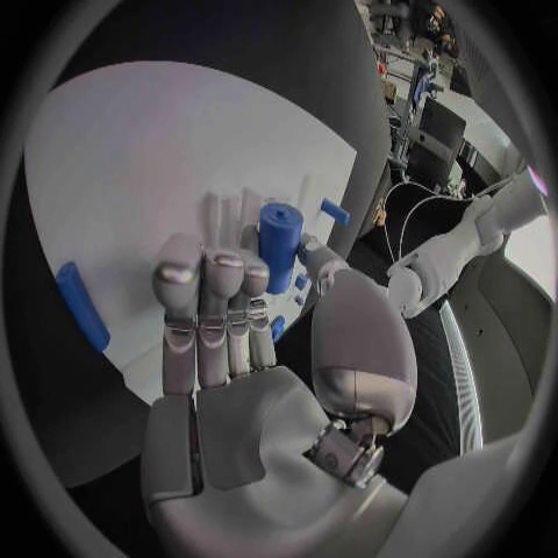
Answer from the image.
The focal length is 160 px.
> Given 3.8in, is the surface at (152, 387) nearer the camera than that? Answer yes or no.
No
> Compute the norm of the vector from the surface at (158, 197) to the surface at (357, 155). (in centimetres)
Approx. 33.2cm
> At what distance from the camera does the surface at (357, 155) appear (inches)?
Approx. 9.8in
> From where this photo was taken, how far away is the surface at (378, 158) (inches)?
Approx. 14.5in
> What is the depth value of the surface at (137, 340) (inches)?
Approx. 4.0in
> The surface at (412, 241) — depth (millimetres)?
Approx. 1988mm
